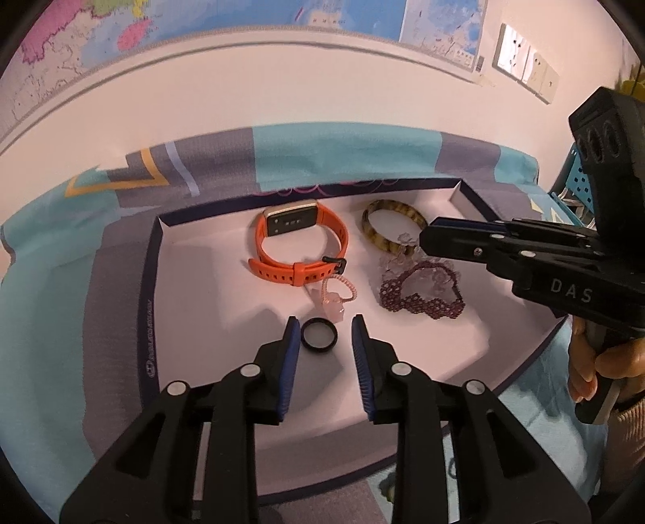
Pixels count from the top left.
From the pale pink charm near (336, 298), how far is the orange watch near (300, 246)? (Unit: inches) -> 2.1 in
What's the distance between the white-lined box near (159, 258) and point (314, 195)? (Unit: inches) -> 5.0 in
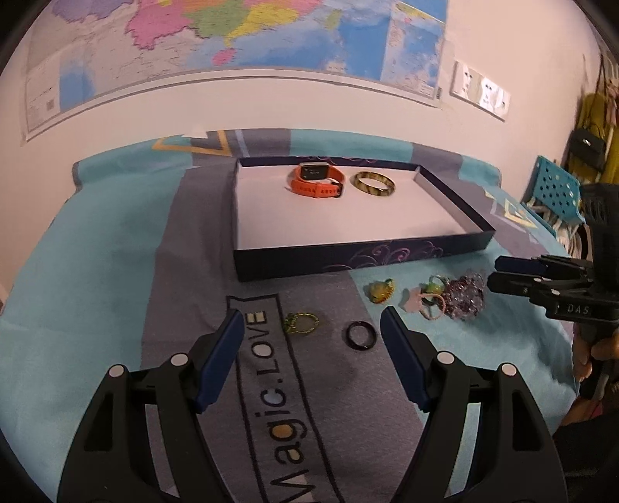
From point (367, 430), how far is point (301, 335)? (Unit: inches) -> 3.0 in
What's the distance between the dark blue shallow box near (347, 260) and point (455, 187)? (Unit: inches) -> 13.4 in
